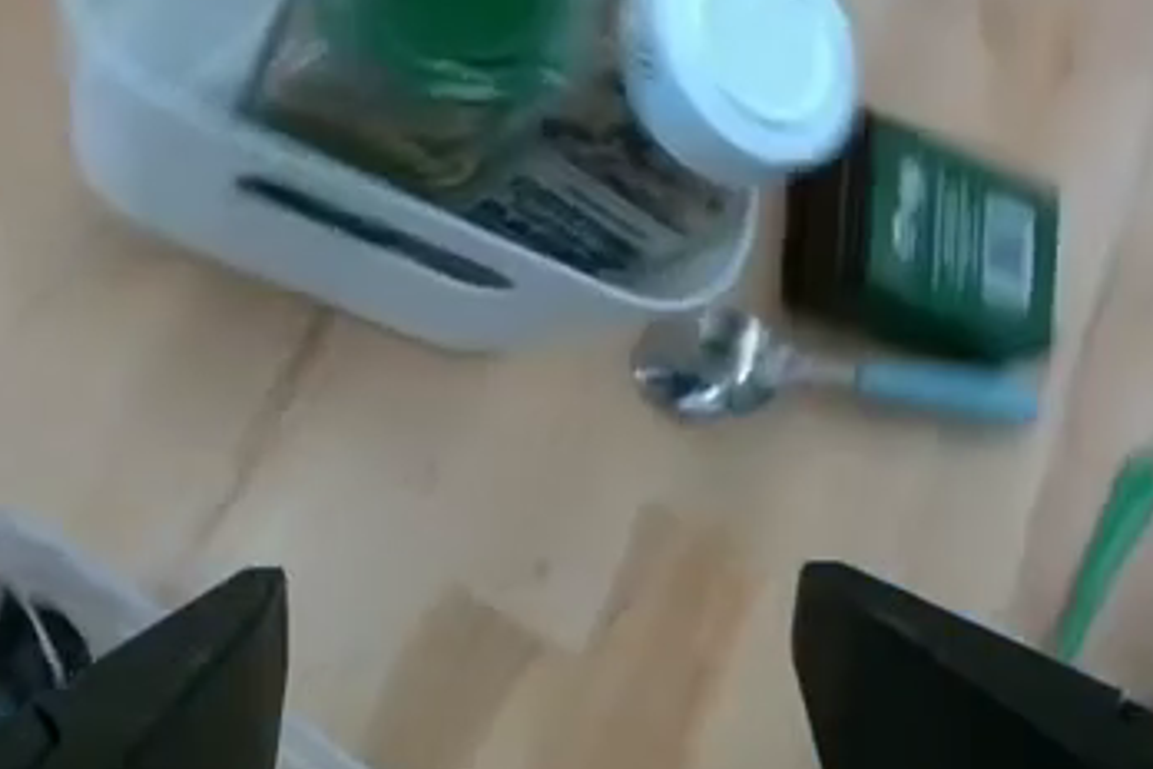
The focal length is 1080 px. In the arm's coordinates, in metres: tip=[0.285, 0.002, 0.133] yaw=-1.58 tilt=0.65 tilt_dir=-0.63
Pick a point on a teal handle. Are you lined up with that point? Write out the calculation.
Teal handle: at (965, 392)
Spot straight below the gripper: (231, 604)
Gap right in the image ≈ 0.222 m
Gap up in the image ≈ 0.064 m
Image right, in the arm's axes = (cos(yaw), sin(yaw)) = (cos(-1.58), sin(-1.58)) = (-0.009, -1.000)
Image up, in the arm's axes = (-sin(yaw), cos(yaw)) = (1.000, -0.009)
Move = gap right × image right + gap up × image up = 0.222 × (-0.009, -1.000) + 0.064 × (1.000, -0.009) = (0.062, -0.223) m
Target = tip + move = (0.285, 0.002) + (0.062, -0.223) = (0.347, -0.221) m
Distance to move = √(0.062² + (-0.223)²) = 0.231 m
Lined up (within 0.02 m)? 0.231 ≥ 0.02, so no
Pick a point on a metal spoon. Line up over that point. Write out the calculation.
Metal spoon: at (717, 362)
Spot straight below the gripper: (231, 604)
Gap right in the image ≈ 0.131 m
Gap up in the image ≈ 0.066 m
Image right, in the arm's axes = (cos(yaw), sin(yaw)) = (cos(-1.58), sin(-1.58)) = (-0.009, -1.000)
Image up, in the arm's axes = (-sin(yaw), cos(yaw)) = (1.000, -0.009)
Move = gap right × image right + gap up × image up = 0.131 × (-0.009, -1.000) + 0.066 × (1.000, -0.009) = (0.065, -0.132) m
Target = tip + move = (0.285, 0.002) + (0.065, -0.132) = (0.350, -0.130) m
Distance to move = √(0.065² + (-0.132)²) = 0.147 m
Lined up before moving (within 0.02 m)? 0.147 ≥ 0.02, so no
